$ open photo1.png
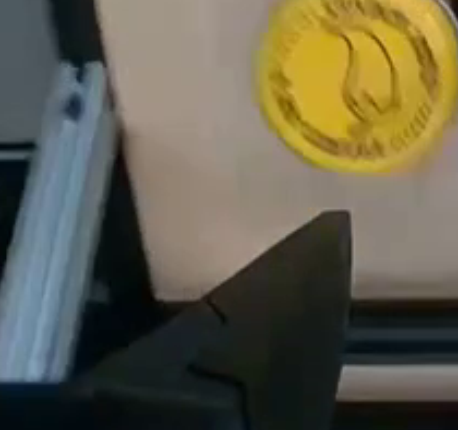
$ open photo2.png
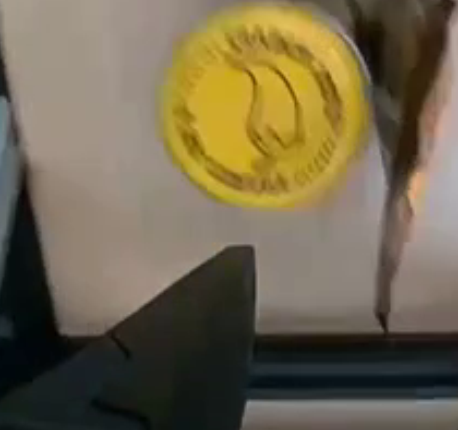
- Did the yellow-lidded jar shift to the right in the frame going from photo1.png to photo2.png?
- no
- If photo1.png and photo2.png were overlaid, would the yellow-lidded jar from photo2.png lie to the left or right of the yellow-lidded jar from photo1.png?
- left
